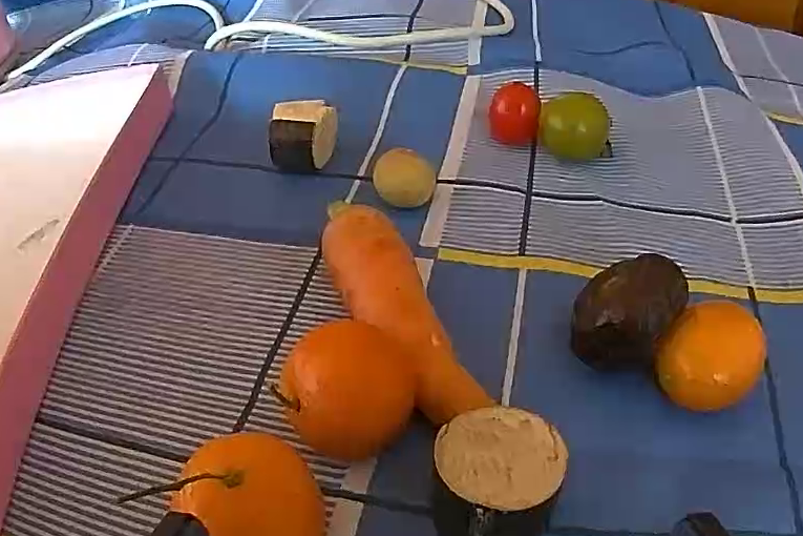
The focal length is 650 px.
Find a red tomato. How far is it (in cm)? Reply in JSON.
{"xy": [513, 112], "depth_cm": 28.9}
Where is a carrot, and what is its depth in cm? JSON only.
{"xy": [394, 300], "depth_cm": 20.3}
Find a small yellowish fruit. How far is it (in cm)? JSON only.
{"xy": [402, 178], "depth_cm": 26.2}
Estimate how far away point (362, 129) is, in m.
0.308
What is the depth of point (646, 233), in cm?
25.8
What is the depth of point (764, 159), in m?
0.290
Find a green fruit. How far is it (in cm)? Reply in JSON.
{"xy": [573, 123], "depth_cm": 27.8}
